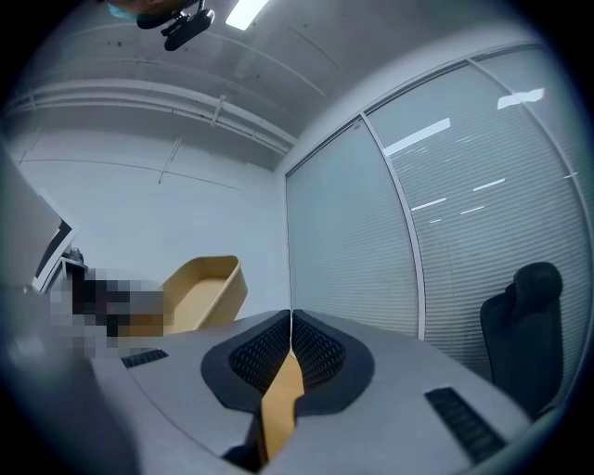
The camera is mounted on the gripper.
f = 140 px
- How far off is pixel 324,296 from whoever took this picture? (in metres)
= 1.002
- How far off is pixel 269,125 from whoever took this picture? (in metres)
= 1.301
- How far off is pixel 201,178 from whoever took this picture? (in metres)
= 1.223
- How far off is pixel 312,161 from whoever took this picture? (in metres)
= 1.311
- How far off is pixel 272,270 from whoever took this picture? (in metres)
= 1.429
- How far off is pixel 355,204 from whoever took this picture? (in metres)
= 0.910
